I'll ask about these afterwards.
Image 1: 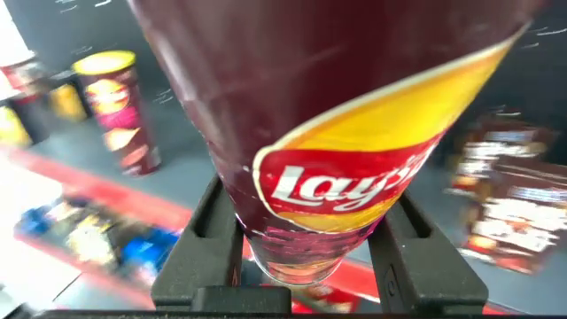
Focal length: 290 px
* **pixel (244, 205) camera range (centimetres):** 7.0
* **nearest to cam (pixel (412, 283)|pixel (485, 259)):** pixel (412, 283)
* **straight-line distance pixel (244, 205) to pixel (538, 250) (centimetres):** 46.7
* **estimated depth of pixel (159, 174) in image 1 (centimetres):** 54.7
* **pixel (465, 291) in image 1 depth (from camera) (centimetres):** 6.8
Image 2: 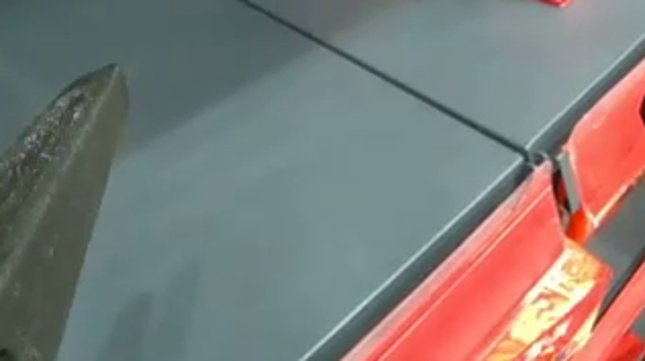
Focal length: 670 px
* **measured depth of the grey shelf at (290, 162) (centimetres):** 26.4
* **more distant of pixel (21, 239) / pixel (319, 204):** pixel (319, 204)
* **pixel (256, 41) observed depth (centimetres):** 31.6
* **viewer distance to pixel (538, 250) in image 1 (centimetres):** 37.2
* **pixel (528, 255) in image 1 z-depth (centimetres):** 37.8
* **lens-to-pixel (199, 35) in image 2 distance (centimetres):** 31.9
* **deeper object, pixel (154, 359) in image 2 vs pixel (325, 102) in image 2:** pixel (325, 102) in image 2
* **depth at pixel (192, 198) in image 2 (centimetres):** 25.2
